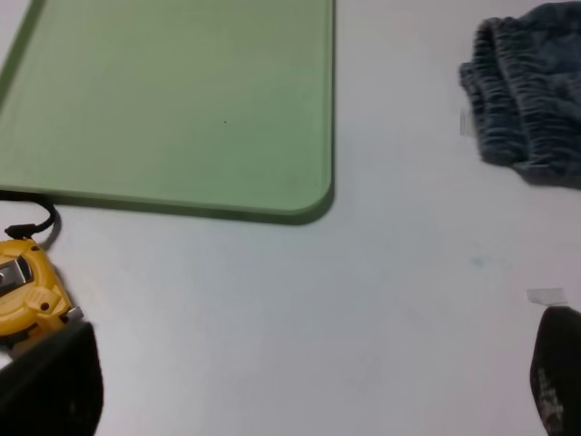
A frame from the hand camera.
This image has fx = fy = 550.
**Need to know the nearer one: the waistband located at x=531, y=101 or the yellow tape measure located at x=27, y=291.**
the yellow tape measure

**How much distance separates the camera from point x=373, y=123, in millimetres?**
476 mm

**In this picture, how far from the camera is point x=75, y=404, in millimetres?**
111 mm

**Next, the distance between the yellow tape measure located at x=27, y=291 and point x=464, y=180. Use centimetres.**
33.0 cm

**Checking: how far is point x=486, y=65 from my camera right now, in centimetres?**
48.5 cm

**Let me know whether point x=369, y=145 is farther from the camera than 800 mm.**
no

